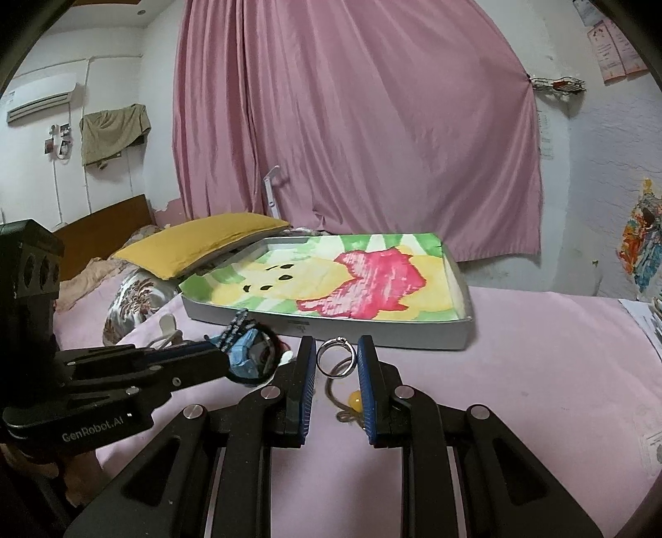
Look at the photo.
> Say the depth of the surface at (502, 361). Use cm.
~19.4 cm
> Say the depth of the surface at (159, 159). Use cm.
~179.4 cm
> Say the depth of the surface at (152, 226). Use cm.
~197.5 cm
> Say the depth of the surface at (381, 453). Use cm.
~14.1 cm
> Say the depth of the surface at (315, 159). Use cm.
~131.8 cm
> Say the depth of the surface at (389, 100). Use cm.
~100.2 cm
